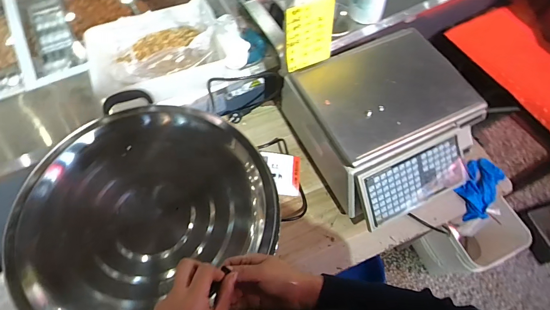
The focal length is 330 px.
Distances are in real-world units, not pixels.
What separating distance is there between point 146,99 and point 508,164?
175.3cm

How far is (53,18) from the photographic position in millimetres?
1365

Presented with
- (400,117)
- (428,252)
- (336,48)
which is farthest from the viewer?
(428,252)

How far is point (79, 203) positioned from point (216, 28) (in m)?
0.481

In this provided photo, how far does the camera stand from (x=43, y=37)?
1.305 m

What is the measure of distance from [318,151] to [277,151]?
5.36 inches

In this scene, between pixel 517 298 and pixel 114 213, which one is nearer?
pixel 114 213

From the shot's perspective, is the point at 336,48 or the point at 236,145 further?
the point at 336,48

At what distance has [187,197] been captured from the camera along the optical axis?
61.3cm

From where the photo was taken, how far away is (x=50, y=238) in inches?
21.61

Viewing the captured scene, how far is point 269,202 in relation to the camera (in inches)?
22.68

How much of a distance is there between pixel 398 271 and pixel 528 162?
0.829m

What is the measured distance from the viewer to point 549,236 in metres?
1.510

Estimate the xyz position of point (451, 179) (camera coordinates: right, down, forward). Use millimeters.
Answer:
(401, 56, 750)

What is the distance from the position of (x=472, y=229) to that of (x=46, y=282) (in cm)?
116.9

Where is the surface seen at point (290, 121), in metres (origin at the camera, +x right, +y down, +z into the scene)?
(0.042, -0.092, 0.891)

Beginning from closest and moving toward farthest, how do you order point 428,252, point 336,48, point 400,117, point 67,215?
point 67,215 < point 400,117 < point 336,48 < point 428,252

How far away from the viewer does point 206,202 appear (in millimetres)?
606

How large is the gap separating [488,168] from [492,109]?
727 mm

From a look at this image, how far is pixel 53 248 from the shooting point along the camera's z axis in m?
0.543

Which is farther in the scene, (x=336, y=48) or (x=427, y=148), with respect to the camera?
(x=336, y=48)

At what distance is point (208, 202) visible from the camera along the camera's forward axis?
606 millimetres

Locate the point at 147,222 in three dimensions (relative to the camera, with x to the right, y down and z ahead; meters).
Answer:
(-0.230, 0.122, 0.597)
